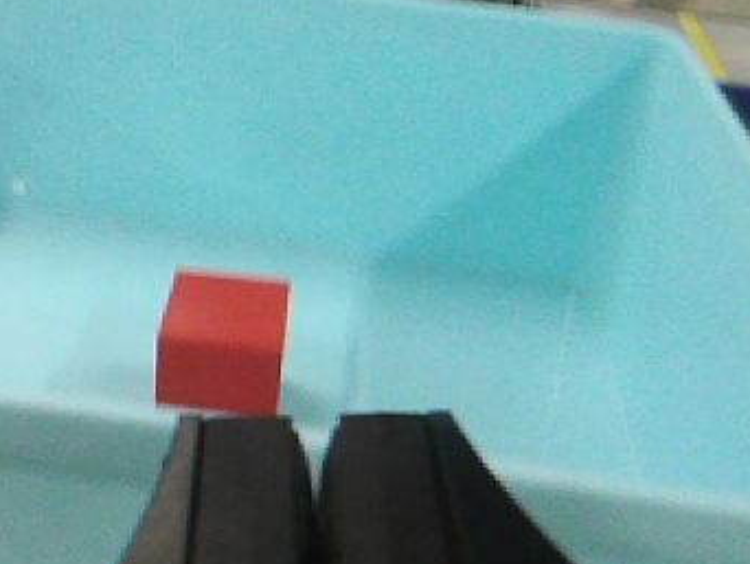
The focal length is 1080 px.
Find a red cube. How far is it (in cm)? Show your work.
Position in the image: (220, 347)
Endpoints: (161, 335), (283, 349)
Span in the image = sqrt((283 - 161)^2 + (349 - 335)^2) = 123 px
Real span ≈ 3.4 cm
Depth = focal length * real span / span in the image = 1080 * 3.4 / 123 = 29.9 cm
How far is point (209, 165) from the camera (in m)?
0.40
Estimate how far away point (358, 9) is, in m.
0.37
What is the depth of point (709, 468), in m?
0.28
